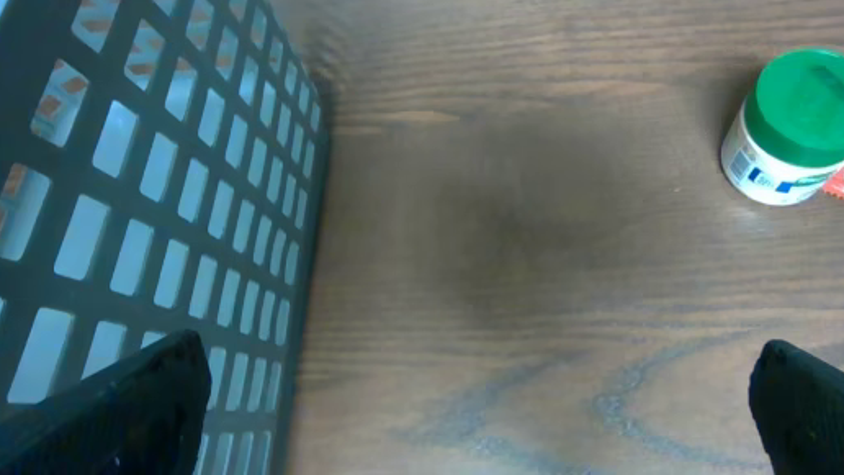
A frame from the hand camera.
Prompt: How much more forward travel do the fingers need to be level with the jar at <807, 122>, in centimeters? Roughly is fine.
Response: roughly 20 centimeters

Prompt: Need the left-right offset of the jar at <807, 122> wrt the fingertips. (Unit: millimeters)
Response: 172 millimeters to the right

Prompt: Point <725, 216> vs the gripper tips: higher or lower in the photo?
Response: higher

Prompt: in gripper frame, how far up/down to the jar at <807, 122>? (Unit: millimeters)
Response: 25 millimeters down

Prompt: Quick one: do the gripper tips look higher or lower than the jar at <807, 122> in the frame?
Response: lower

